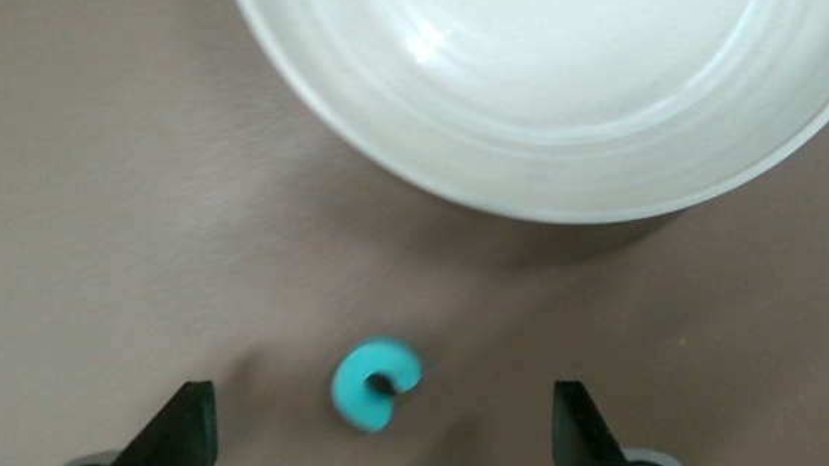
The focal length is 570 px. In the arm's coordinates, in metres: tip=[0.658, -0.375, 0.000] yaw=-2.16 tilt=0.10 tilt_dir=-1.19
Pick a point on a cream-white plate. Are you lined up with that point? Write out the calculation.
Cream-white plate: pixel (536, 173)
Where the gripper would land: (386, 386)
Gap right in the picture ≈ 0.047 m
Gap up in the picture ≈ 0.063 m
Picture right, in the arm's axes = (cos(yaw), sin(yaw)) = (cos(-2.16), sin(-2.16)) = (-0.556, -0.831)
Picture up, in the arm's axes = (-sin(yaw), cos(yaw)) = (0.831, -0.556)
Move = gap right · picture right + gap up · picture up = 0.047 · (-0.556, -0.831) + 0.063 · (0.831, -0.556) = (0.026, -0.074) m
Goal = tip + move = (0.658, -0.375) + (0.026, -0.074) = (0.684, -0.449) m
Length of the move = √(0.026² + (-0.074)²) = 0.078 m
Lined up (within 0.02 m)? 0.078 ≥ 0.02, so no
